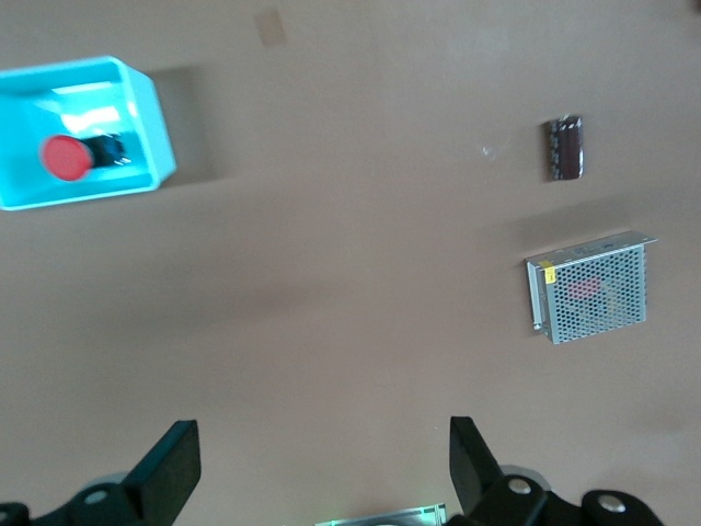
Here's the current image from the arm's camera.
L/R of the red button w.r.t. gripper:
left
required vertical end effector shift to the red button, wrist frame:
up by 13.7 cm
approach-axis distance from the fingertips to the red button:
20.3 cm
